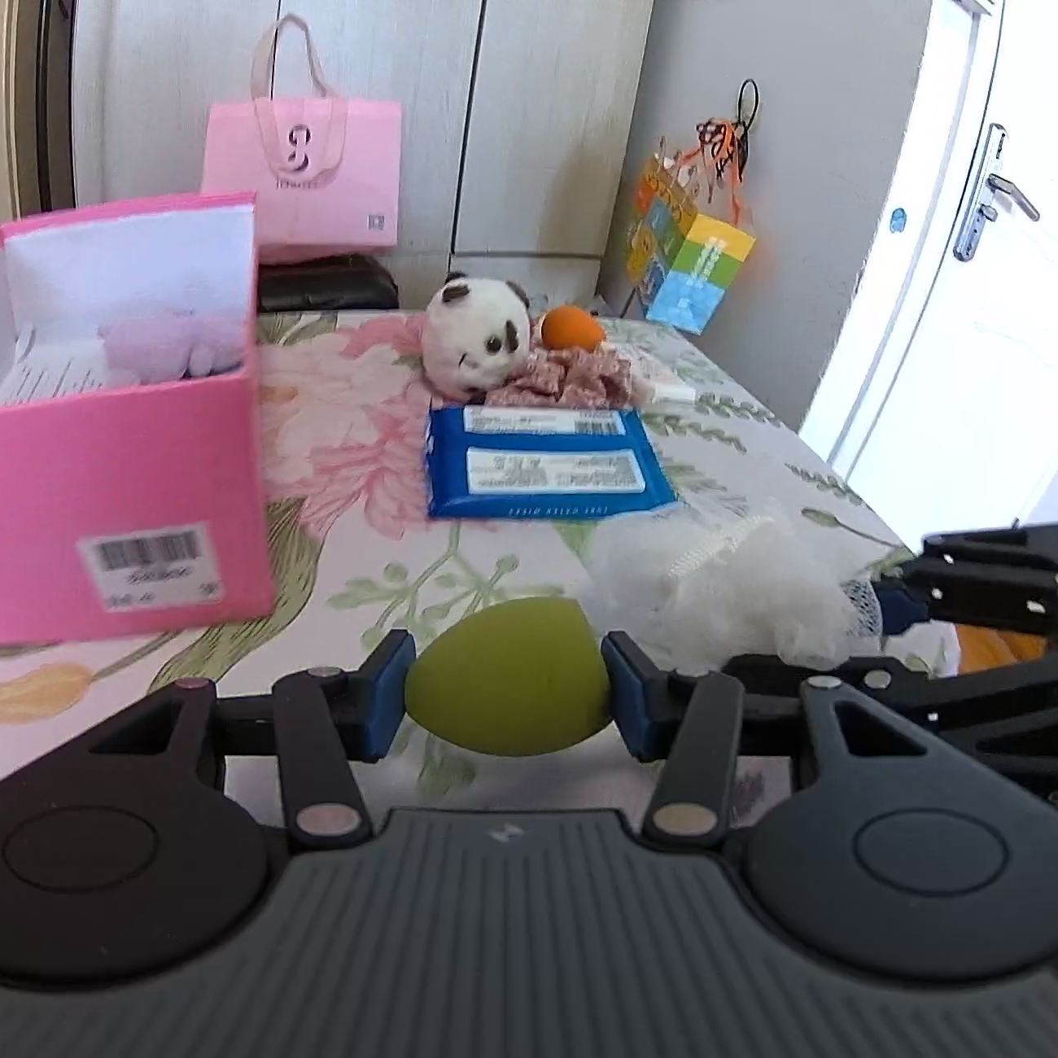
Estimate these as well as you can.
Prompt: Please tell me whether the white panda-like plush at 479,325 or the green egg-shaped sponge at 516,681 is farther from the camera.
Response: white panda-like plush

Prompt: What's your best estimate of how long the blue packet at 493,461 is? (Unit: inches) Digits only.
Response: 5.0

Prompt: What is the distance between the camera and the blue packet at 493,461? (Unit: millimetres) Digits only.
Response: 312

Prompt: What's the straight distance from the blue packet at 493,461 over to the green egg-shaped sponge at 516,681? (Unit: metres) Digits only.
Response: 0.189

